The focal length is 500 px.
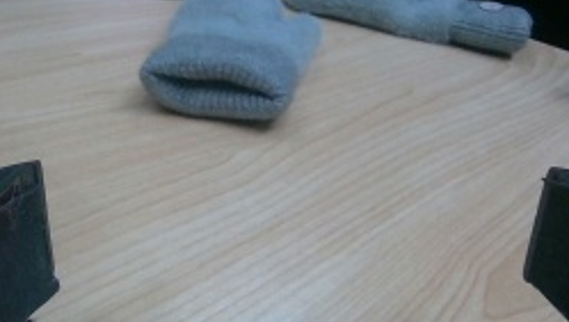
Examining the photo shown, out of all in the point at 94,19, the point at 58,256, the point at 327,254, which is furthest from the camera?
the point at 94,19

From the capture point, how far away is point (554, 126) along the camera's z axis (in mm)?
333

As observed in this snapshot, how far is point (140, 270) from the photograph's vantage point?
0.568 ft

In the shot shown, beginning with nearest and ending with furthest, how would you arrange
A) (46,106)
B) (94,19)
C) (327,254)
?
(327,254)
(46,106)
(94,19)

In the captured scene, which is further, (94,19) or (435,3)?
(435,3)

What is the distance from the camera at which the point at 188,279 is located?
173mm

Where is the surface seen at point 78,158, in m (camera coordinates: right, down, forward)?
(-0.096, -0.001, 0.224)

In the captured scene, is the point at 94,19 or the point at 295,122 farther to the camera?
the point at 94,19

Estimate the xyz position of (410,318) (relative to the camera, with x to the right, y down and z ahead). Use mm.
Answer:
(43, 55, 175)

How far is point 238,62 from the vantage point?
25.6cm

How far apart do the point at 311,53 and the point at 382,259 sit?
0.179m

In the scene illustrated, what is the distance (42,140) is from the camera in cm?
23.2

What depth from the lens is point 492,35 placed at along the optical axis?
0.425 m

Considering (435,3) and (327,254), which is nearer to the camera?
(327,254)

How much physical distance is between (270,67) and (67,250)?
140 mm

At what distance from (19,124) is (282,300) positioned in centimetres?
16.4

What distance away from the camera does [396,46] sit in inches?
16.80

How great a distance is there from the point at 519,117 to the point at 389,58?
0.108 m

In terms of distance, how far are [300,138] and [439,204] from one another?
0.079 metres

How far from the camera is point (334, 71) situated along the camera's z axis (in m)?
0.359

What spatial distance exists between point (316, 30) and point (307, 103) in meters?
0.091

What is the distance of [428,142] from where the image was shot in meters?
0.290

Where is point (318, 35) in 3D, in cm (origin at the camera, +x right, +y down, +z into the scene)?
(2.5, -9.3, 37.2)
